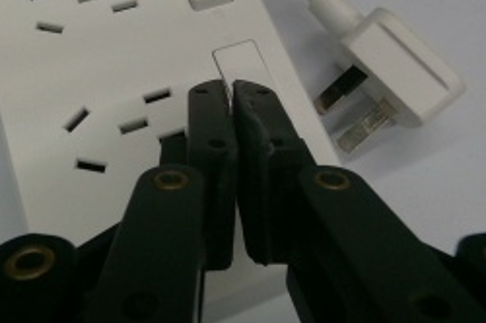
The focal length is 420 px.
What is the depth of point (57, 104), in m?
0.118
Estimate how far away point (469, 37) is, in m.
0.167
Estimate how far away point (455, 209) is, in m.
0.143
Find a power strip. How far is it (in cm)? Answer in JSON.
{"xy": [121, 10], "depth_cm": 13.0}
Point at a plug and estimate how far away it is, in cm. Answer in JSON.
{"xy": [389, 65], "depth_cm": 12.3}
